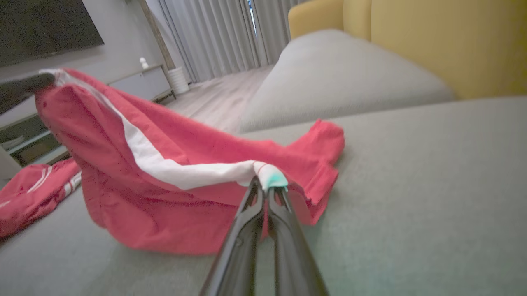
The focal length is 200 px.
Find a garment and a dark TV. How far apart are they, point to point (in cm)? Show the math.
Garment: pixel (167, 167), depth ≈ 14.7 cm
Dark TV: pixel (48, 28), depth ≈ 169.6 cm
Gap across the image ≈ 225.8 cm
Depth gap = 169.6 − 14.7 = 154.9 cm
Straight-line distance = √(gap across the image² + depth gap²) = √(225.8² + 154.9²) = 273.8 cm
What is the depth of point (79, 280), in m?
0.193
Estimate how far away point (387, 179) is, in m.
0.196
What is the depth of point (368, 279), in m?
0.133
